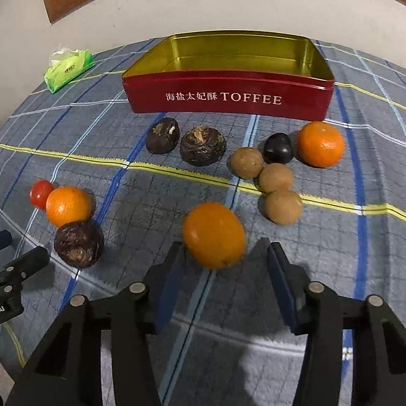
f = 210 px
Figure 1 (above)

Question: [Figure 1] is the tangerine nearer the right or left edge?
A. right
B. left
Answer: A

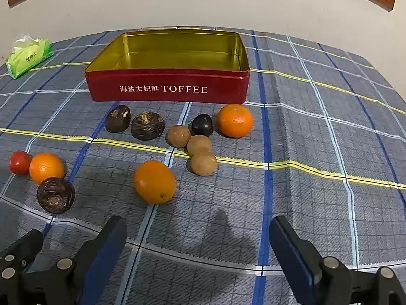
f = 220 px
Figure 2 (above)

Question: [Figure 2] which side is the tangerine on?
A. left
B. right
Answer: A

